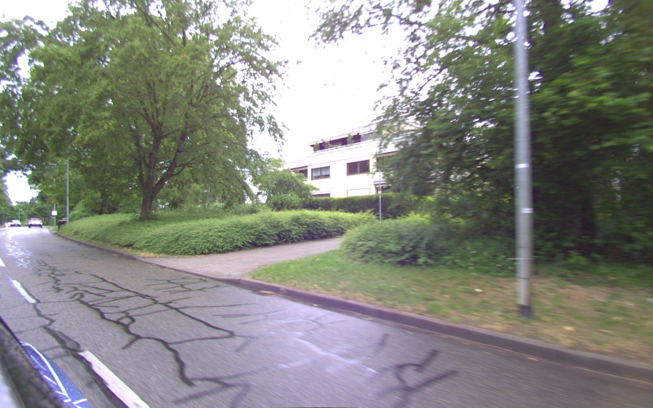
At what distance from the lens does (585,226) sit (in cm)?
634

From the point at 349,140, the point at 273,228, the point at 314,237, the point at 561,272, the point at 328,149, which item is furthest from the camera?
the point at 328,149

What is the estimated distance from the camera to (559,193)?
615 cm

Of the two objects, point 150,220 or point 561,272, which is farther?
point 150,220

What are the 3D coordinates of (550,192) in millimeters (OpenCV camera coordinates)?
(4494, -197, 6655)

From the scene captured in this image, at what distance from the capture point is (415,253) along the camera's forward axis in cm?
757

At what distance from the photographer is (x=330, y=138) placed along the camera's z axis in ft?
127

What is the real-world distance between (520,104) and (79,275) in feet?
32.9

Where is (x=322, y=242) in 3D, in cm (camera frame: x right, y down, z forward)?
(6, 179, 1556)

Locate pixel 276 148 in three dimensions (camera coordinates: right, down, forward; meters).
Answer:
(-2.59, -3.03, 19.55)

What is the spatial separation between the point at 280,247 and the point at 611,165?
11.4 m

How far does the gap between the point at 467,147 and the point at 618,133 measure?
221 cm

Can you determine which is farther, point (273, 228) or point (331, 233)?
point (331, 233)

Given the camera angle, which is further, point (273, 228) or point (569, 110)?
point (273, 228)

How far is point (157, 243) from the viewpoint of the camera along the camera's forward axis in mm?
12744

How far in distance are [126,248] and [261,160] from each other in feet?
24.6

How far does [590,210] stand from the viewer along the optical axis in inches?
253

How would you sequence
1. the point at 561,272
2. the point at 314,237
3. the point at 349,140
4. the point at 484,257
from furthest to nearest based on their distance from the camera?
the point at 349,140 → the point at 314,237 → the point at 484,257 → the point at 561,272

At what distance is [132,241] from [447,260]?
12.4 meters

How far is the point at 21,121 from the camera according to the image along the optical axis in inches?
628

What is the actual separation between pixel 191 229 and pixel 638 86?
13.1 metres

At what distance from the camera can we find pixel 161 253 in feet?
40.7

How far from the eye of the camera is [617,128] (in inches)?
196
